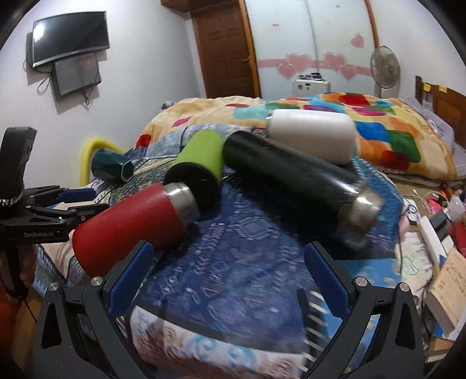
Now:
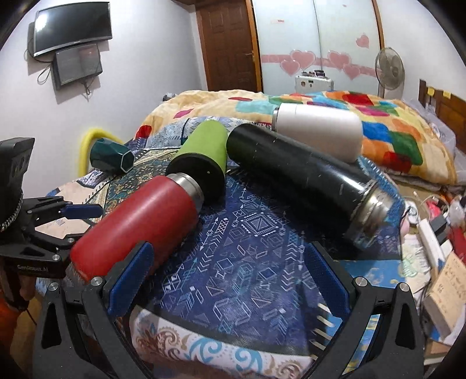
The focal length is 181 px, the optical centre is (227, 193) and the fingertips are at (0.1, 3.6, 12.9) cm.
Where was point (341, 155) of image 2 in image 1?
[334, 158]
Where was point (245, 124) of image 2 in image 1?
[240, 131]
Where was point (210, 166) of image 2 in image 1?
[204, 174]
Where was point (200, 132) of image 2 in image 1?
[196, 140]
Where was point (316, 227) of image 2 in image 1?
[309, 229]
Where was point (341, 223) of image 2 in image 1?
[331, 224]
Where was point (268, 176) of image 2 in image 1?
[262, 182]
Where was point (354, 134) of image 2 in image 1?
[346, 136]
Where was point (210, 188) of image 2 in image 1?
[204, 195]
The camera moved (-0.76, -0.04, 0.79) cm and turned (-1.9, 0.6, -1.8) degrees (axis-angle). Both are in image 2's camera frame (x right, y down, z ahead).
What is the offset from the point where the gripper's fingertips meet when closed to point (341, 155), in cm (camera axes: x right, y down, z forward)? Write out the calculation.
Match in image 1: (334, 158)
Lens distortion: too large to triangulate
Depth ≈ 21.7 cm
Right of the camera ≈ 16.3 cm
Down from the camera ≈ -5.4 cm
From the fingertips = (right, down, depth) − fingertips = (16.3, -5.4, 21.7) − (0.1, 3.6, 12.9) = (16.2, -9.0, 8.8) cm
Between the fingers? no
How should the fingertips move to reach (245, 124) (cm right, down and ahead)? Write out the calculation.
Match in image 1: (240, 131)
Lens distortion: small
With the camera's turn undone = (240, 131) rotated by (1.9, -0.6, 1.8) degrees = (240, 125)
Disparity in x = 240 − 245 = -5 px, too small to triangulate
Depth ≈ 23.2 cm
Right of the camera ≈ 2.4 cm
Down from the camera ≈ -9.4 cm
From the fingertips = (right, down, depth) − fingertips = (2.4, -9.4, 23.2) − (0.1, 3.6, 12.9) = (2.3, -13.0, 10.3) cm
Between the fingers? no
